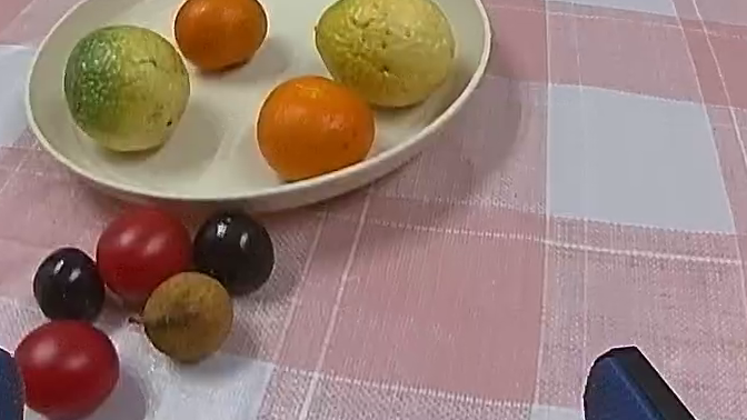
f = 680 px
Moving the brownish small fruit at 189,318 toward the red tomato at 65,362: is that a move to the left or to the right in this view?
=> left
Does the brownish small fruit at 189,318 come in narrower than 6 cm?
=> yep
